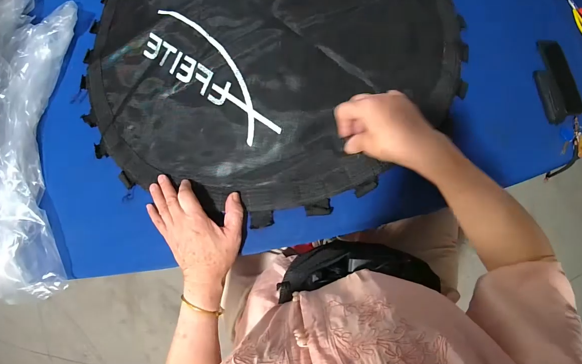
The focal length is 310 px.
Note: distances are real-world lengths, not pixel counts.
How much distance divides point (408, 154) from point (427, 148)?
24 mm

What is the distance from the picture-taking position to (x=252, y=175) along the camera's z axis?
17.63 inches

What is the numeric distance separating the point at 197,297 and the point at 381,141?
0.316 meters

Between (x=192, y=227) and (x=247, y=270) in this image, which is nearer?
(x=192, y=227)

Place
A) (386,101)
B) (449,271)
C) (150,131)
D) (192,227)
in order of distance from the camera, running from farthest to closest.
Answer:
(449,271) > (150,131) > (192,227) > (386,101)

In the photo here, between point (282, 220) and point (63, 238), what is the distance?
42.5 cm

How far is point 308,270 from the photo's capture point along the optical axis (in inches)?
17.88

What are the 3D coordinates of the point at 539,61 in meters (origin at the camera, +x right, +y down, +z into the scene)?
(0.510, -0.242, 0.442)

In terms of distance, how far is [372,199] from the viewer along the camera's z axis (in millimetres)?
423

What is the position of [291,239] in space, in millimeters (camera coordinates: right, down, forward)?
(0, 81, 433)

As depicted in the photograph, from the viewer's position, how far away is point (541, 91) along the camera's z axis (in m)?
0.428

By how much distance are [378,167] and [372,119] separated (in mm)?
95

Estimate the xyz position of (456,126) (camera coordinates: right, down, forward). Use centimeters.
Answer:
(26.4, -8.7, 43.7)

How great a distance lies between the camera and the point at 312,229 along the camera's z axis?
429mm

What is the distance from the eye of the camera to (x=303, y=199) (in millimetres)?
438

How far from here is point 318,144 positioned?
1.459ft

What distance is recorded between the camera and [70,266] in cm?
44.9

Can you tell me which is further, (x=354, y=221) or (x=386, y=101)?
(x=354, y=221)

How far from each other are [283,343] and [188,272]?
19.1 centimetres

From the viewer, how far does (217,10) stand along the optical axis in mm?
501

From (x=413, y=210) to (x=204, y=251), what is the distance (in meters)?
0.298

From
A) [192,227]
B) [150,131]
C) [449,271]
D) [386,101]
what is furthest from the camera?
[449,271]
